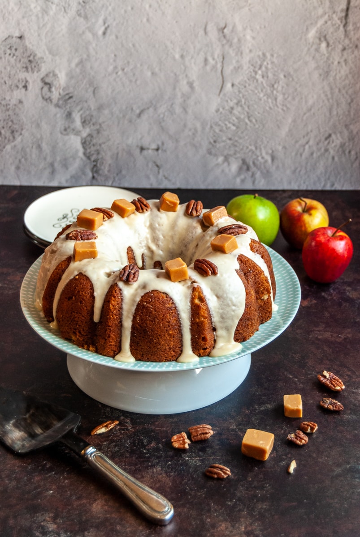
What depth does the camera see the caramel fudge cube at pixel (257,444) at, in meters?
Maybe 0.813 meters.

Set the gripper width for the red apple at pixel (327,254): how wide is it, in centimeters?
Best guess: 6.0 centimeters.

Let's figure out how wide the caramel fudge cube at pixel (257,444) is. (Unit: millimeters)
Best guess: 28 millimeters.

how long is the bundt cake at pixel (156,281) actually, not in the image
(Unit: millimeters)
Around 232 millimeters, longest side.

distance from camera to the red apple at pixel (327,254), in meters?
1.082 meters or so.

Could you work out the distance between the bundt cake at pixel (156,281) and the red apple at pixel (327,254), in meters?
Best guess: 0.315 meters.

